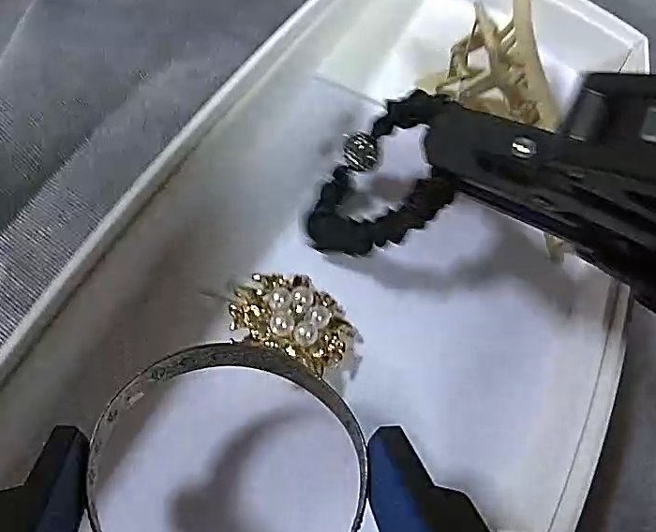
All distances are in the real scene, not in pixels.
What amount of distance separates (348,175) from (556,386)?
0.10 metres

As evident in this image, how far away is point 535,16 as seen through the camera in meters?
0.26

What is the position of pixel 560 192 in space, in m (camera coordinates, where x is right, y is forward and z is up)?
(0.051, 0.118, 0.016)

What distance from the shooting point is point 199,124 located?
6.17 inches

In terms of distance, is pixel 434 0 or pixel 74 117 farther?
pixel 434 0

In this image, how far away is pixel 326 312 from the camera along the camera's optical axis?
0.556ft

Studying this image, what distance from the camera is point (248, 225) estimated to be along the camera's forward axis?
18.0 cm

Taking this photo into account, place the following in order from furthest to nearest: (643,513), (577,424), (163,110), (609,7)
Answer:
(609,7) > (163,110) > (643,513) > (577,424)

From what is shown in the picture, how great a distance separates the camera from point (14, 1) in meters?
0.22

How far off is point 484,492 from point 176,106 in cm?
16.8

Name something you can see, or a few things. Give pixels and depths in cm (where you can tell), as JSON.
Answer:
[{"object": "black beaded bracelet", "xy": [373, 199]}, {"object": "thin silver cuff bangle", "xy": [224, 379]}, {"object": "white tray", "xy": [127, 221], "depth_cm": 14.1}]

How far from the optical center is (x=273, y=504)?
0.458 ft

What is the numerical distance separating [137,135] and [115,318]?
0.08 metres

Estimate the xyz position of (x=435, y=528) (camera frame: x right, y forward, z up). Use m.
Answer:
(0.018, 0.082, -0.040)

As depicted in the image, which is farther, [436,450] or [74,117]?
[74,117]

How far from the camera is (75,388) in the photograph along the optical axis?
0.462ft

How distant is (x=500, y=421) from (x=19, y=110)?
0.631 feet

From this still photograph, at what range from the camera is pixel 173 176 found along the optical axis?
0.15 metres
